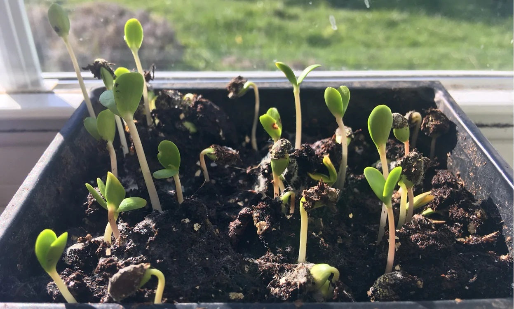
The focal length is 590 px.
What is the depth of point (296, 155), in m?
0.250
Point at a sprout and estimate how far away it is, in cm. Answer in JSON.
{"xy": [380, 141], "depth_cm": 22.5}
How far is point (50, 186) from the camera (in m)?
0.242
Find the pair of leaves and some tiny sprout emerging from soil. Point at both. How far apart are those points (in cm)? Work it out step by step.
Pair of leaves: at (114, 195), depth ≈ 21.1 cm
Tiny sprout emerging from soil: at (127, 111), depth ≈ 21.4 cm
Gap in the image plane ≈ 3.1 cm
Depth gap = 21.4 − 21.1 = 0.3 cm
Total distance = √(gap in the image plane² + depth gap²) = √(3.1² + 0.3²) = 3.1 cm
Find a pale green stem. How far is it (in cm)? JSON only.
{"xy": [143, 164], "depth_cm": 23.3}
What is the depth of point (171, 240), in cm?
21.9
